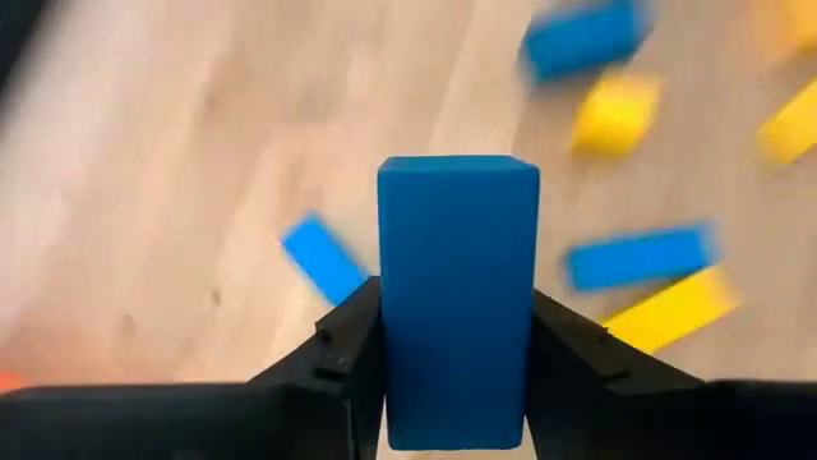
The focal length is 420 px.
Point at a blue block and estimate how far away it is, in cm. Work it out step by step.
Pixel: (457, 202)
Opposite edges: (382, 302), (531, 302)
Size in pixels = 531 - 382 = 149 px
Physical size: about 3.0 cm
Distance = focal length * physical size / size in pixels = 420 * 3.0 / 149 = 8.5 cm
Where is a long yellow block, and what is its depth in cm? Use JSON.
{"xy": [789, 129], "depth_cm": 23.3}
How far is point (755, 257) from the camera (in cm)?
23.5
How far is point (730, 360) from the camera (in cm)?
22.6
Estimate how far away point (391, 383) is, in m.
0.086
